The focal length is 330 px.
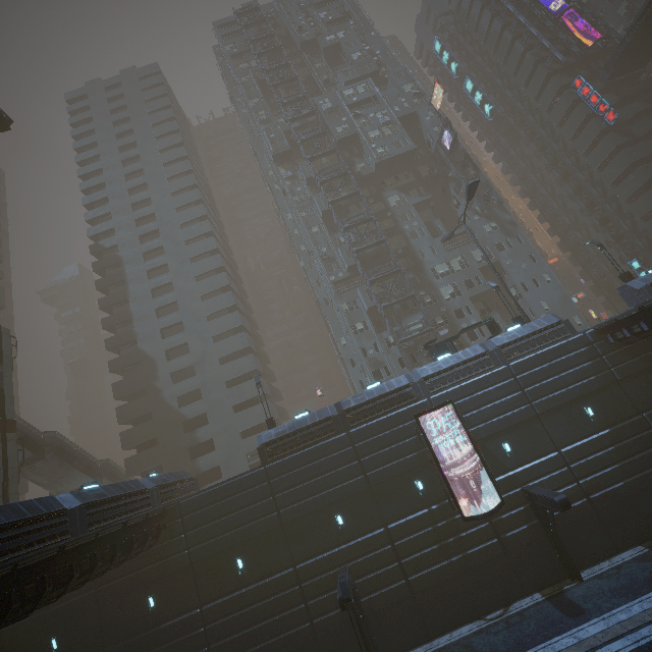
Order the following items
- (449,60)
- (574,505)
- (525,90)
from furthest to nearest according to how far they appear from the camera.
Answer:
(449,60), (525,90), (574,505)

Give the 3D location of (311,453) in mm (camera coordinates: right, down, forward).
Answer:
(-981, 8487, 21641)

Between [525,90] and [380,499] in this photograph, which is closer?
[380,499]

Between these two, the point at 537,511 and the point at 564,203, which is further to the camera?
the point at 564,203

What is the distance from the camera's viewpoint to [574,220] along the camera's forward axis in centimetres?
5150

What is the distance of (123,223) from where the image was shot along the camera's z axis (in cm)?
4675

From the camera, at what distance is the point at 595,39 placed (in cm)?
4509

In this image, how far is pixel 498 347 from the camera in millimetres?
23297

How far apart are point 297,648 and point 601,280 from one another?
2390 inches

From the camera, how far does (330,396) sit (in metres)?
68.8

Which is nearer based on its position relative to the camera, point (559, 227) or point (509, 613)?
point (509, 613)

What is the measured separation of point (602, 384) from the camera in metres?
21.7

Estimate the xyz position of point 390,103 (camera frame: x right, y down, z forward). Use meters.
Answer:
(9.23, -31.75, 46.50)

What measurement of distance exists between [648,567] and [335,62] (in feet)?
236

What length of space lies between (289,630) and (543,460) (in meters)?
18.3

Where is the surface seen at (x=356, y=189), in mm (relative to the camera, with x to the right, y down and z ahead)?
(3976, -17991, 43125)

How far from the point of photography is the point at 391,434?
21.7 m

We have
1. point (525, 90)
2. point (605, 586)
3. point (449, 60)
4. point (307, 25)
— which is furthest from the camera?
point (449, 60)

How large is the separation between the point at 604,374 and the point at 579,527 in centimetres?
977

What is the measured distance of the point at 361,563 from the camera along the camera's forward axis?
1945cm

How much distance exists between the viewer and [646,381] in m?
21.7

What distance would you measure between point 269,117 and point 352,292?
3310cm

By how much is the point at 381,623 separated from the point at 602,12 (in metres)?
92.8
